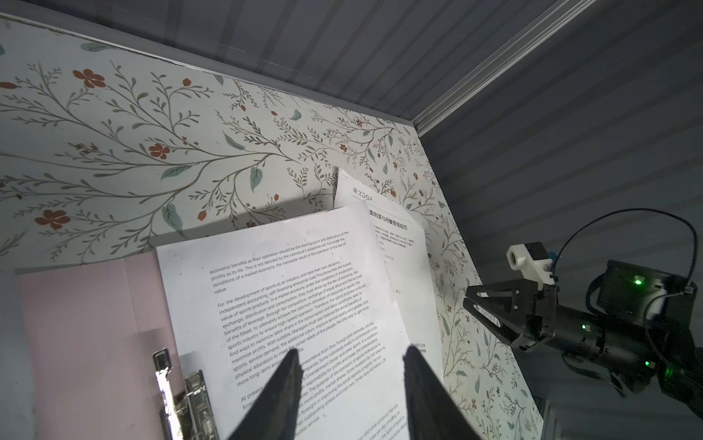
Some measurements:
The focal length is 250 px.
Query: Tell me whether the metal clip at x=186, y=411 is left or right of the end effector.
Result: The answer is left.
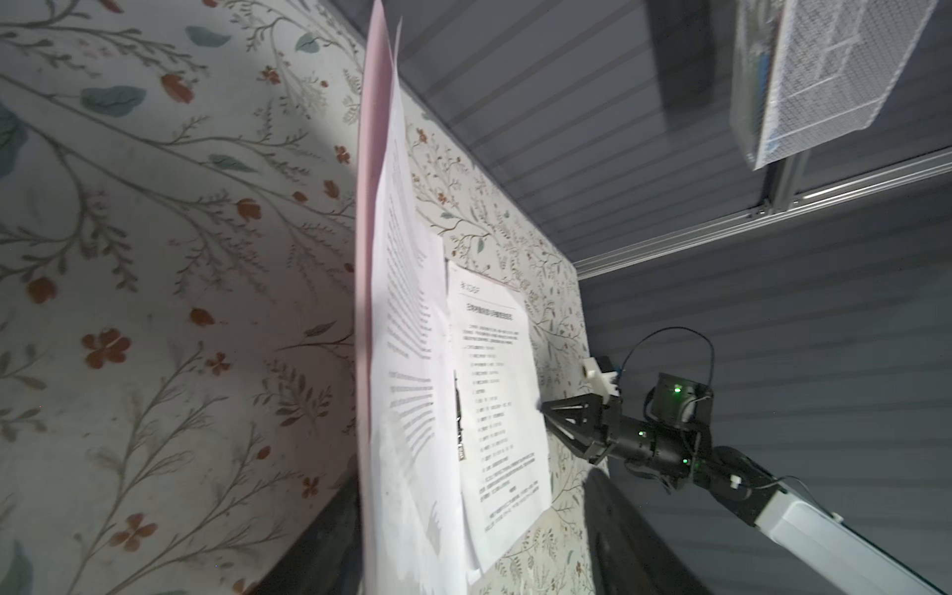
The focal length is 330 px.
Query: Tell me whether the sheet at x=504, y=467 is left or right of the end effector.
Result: The answer is right.
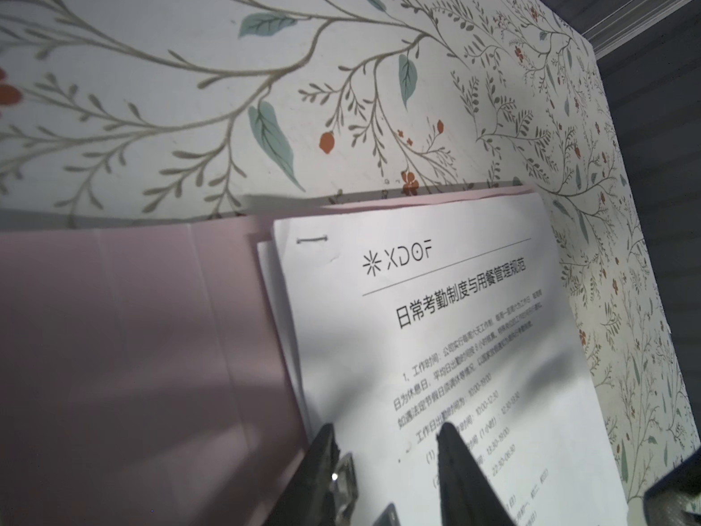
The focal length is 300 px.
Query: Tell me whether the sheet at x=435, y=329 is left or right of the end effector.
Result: The answer is right.
